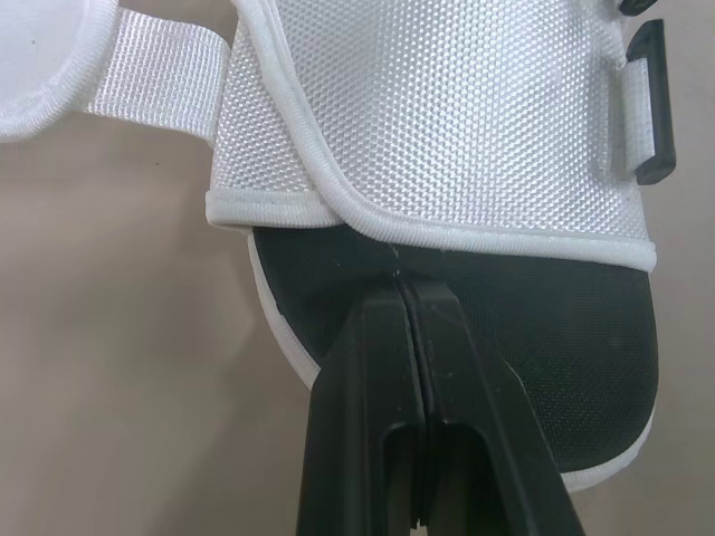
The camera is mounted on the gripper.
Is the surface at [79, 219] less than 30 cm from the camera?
yep
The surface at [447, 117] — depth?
I'd estimate 10.0 cm.
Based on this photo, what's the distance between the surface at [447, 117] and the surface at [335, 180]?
Somewhere around 3.0 cm.
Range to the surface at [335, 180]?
Somewhere near 9.3 cm.
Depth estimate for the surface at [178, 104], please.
Its depth is about 10.2 cm.
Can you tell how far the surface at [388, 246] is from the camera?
The camera is 9.5 cm from the surface at [388, 246].
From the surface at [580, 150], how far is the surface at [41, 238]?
Roughly 13.7 cm in a straight line.
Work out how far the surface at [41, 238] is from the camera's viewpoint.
Somewhere near 11.1 cm.
